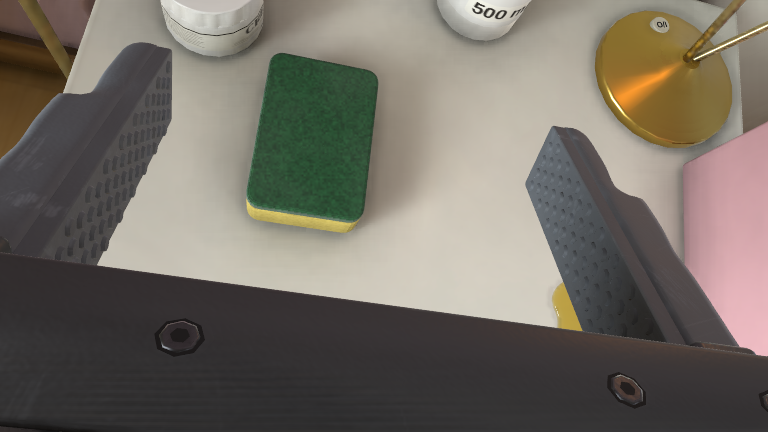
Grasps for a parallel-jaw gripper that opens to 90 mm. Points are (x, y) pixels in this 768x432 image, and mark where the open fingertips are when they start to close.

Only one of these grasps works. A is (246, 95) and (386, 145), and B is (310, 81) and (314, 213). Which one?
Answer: A

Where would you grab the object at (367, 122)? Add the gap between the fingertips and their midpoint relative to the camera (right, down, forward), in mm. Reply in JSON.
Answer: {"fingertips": [[238, 137], [382, 162]], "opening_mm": 87, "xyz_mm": [-44, -40, 347]}

